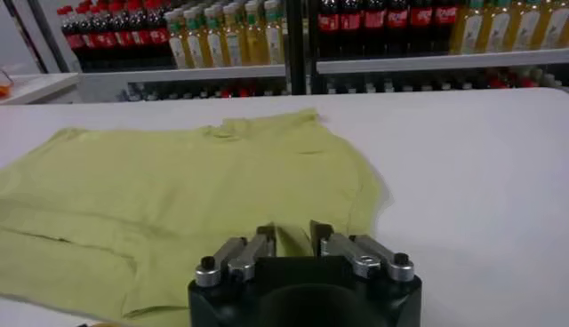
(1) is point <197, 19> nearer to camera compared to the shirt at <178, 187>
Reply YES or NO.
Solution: NO
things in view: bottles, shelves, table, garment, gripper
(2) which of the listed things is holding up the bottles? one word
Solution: Shelves
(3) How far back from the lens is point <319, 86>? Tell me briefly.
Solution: 40.7 inches, roughly.
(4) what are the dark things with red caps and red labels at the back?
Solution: bottles of dark soda
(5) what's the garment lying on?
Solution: It is lying on a white table.
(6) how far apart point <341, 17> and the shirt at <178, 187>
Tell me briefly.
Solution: I get 32.8 inches.
